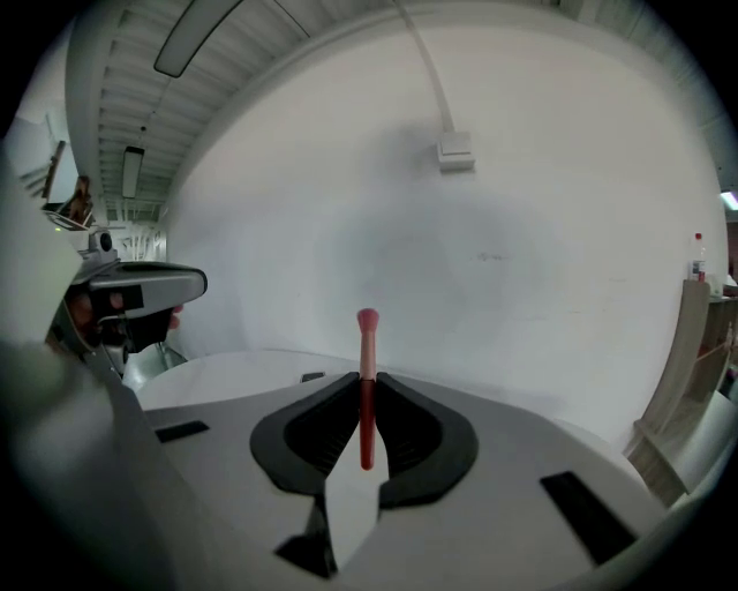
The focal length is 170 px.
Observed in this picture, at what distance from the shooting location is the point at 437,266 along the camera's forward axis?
419 millimetres

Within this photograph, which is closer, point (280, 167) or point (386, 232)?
point (386, 232)

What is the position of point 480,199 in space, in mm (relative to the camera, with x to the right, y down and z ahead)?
(269, -222, 355)

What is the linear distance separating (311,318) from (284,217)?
38.4 centimetres

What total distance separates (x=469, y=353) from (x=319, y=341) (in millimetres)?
478

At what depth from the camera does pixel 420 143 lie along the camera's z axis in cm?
38.1

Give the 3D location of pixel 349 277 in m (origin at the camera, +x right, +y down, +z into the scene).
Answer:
(-0.058, -0.038, 0.512)

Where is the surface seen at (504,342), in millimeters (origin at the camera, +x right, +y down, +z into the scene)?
(350, 134, 378)

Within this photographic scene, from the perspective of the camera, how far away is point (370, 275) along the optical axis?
0.49 metres

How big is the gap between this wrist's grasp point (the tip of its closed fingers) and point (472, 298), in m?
0.39

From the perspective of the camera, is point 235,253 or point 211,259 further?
point 211,259

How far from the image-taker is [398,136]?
15.66 inches

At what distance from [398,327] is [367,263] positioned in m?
0.20

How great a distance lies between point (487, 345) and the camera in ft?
1.30

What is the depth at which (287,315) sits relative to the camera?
63.7 cm

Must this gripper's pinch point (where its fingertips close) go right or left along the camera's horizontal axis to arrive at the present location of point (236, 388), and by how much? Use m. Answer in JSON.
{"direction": "left", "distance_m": 0.381}

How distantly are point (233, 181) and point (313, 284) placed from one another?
2.594 ft

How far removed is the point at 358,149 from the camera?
0.45 metres

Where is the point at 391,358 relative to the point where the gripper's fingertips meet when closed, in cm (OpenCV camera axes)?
(7.2, 15.0, 39.4)

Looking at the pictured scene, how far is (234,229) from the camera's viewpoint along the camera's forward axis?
0.72m

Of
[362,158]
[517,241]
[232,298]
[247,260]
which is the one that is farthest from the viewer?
[232,298]

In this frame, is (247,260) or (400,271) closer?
(400,271)

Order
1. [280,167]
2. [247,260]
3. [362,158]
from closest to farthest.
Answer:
[362,158]
[280,167]
[247,260]

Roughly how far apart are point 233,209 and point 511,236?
1140 mm

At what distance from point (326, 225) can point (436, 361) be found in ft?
1.70

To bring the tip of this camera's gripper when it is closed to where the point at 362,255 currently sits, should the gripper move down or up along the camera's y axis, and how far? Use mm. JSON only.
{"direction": "up", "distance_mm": 152}

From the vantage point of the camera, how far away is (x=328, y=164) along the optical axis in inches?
19.23
